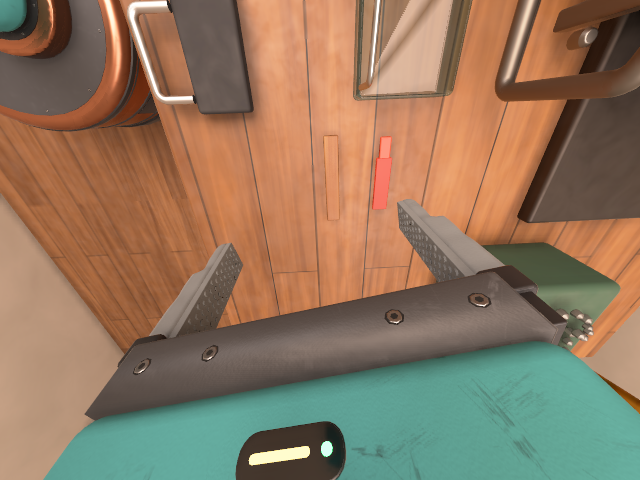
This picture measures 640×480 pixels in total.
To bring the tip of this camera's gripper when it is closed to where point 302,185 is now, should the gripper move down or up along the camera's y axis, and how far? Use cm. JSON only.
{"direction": "up", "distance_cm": 10.2}

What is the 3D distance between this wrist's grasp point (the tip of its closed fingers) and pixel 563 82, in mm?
307

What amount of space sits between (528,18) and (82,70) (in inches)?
37.93

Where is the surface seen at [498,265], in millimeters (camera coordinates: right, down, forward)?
(62, 9, 79)

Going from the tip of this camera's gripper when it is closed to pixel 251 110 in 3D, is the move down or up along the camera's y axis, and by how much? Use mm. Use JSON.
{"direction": "up", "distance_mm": 199}

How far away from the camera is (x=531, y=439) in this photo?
0.109 ft

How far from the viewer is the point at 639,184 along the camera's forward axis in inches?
16.80

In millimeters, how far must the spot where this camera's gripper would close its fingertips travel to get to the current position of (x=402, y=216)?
56

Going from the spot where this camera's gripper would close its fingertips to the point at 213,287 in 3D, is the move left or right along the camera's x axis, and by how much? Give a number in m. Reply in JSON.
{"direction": "left", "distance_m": 0.054}

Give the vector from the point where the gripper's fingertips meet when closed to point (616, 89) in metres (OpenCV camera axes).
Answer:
(0.256, -0.125, 0.040)

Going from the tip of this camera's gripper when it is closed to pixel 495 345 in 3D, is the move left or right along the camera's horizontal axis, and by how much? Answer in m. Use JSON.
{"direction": "right", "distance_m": 0.040}

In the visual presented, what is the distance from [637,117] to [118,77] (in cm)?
112.7

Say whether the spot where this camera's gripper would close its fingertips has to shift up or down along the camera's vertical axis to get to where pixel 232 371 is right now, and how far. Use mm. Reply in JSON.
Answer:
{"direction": "down", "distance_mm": 36}

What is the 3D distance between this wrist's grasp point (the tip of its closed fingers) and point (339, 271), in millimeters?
402

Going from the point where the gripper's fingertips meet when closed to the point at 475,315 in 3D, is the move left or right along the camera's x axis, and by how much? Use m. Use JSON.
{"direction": "right", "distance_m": 0.039}

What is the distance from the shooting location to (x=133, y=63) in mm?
628

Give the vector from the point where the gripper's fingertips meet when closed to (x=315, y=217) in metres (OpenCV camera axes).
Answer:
(-0.006, -0.044, 0.318)

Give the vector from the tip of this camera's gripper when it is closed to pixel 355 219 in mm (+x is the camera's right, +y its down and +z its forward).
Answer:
(78, -40, 324)

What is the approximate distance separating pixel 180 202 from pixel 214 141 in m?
1.04

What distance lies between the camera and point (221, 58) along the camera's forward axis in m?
0.31
